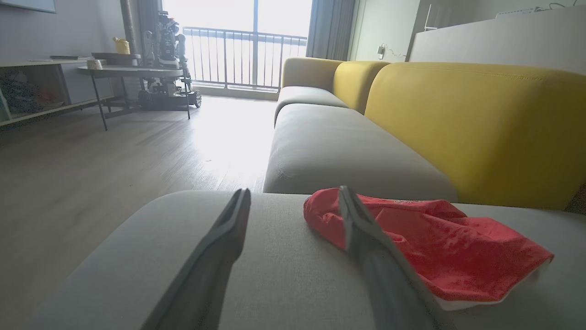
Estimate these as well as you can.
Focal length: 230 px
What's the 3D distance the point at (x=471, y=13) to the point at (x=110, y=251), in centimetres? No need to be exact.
Just about 195 centimetres.
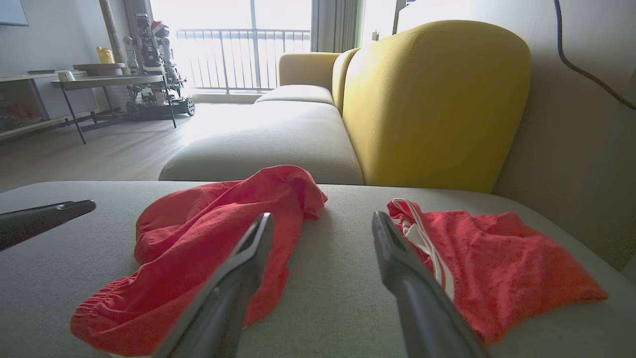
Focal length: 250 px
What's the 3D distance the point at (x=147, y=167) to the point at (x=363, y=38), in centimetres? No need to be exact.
Just about 223 centimetres.
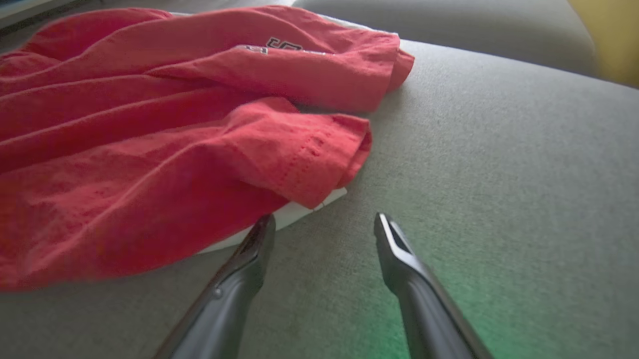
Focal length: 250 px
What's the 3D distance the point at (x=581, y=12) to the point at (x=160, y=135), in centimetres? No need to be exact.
Just about 75 centimetres.
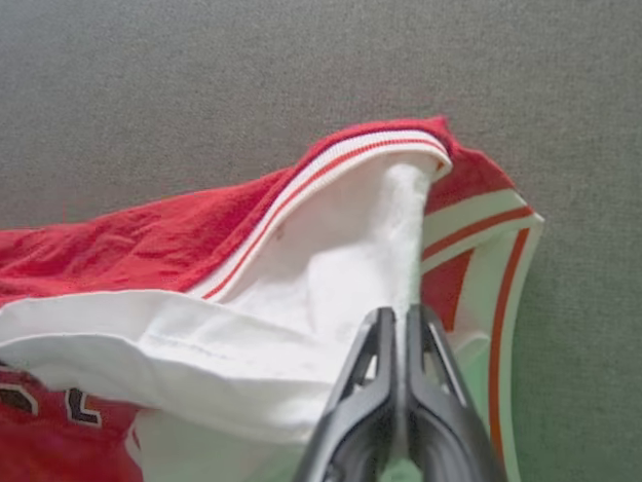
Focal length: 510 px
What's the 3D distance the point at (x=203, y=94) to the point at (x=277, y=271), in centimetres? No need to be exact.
Just about 13 centimetres.
